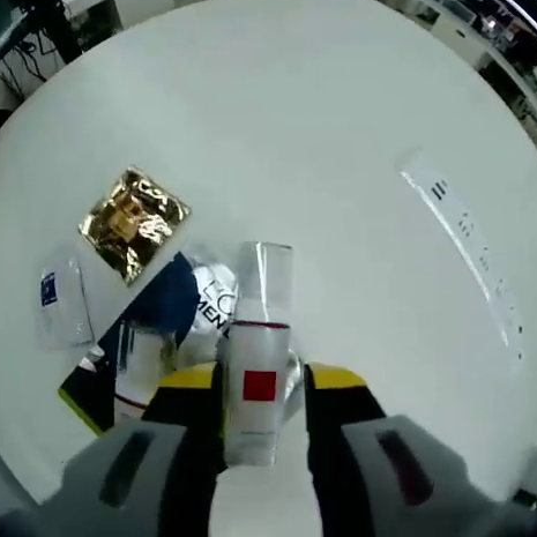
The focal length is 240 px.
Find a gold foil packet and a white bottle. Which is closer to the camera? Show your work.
Gold foil packet: at (132, 222), depth ≈ 14.1 cm
White bottle: at (253, 381), depth ≈ 9.9 cm
Compare the depths: 9.9 < 14.1
Closer: white bottle
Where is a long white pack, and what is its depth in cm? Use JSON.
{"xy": [464, 250], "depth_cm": 15.7}
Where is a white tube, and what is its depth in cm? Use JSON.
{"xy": [211, 308], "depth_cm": 13.3}
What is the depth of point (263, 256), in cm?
12.6
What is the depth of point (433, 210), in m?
0.161
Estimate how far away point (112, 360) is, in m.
0.118
